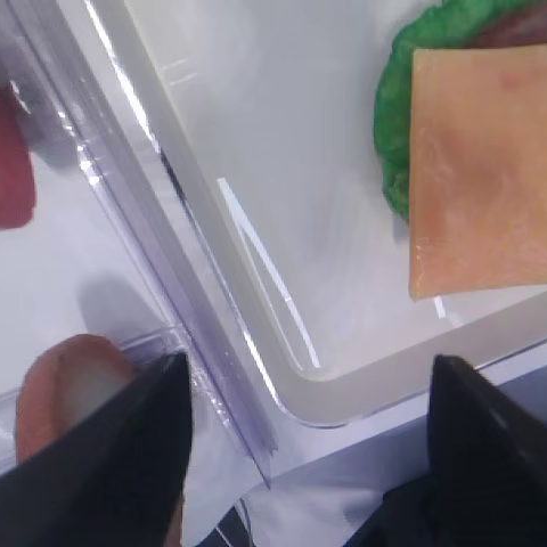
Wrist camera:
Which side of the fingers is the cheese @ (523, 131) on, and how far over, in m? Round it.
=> Right by 0.08m
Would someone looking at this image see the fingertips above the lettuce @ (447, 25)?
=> No
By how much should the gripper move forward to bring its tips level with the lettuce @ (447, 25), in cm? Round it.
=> 12cm
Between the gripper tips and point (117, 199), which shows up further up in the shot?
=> Point (117, 199)
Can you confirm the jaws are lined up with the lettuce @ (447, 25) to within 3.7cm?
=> No
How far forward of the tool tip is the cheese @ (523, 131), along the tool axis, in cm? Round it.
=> 10cm
